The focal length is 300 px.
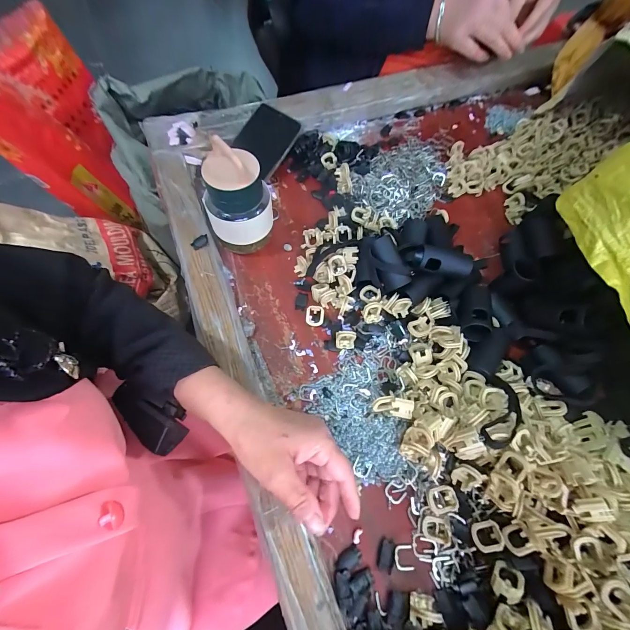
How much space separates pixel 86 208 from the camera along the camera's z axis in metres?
0.830

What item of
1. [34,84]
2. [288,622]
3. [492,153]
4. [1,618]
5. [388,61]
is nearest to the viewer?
[1,618]

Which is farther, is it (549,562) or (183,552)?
(183,552)

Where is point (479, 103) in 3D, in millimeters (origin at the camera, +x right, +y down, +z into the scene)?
(298, -383, 541)

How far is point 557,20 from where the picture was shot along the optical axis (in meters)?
0.601

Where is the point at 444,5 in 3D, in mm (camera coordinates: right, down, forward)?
(195, -466, 450)

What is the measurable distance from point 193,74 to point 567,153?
2.852 ft

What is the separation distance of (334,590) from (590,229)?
0.425m

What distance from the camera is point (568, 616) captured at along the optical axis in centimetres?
23.3

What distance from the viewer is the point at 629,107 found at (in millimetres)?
439

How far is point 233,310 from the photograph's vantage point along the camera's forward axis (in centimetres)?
35.4

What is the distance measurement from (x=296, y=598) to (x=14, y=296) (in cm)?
30.9

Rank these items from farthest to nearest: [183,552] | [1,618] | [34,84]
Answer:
1. [34,84]
2. [183,552]
3. [1,618]

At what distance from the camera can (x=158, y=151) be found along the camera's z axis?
17.80 inches

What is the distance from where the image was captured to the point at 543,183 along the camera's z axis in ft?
1.464

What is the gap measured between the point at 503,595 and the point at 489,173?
1.679 ft

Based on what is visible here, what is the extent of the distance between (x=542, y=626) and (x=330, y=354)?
278mm

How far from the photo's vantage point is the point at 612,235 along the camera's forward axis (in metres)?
0.285

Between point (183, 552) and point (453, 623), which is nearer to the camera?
point (453, 623)

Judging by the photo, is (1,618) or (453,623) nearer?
(1,618)

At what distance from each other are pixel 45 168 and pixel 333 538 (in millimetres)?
947

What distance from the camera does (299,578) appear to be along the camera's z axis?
0.254 m

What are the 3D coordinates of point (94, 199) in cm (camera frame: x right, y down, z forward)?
(-61.3, -32.2, 83.1)
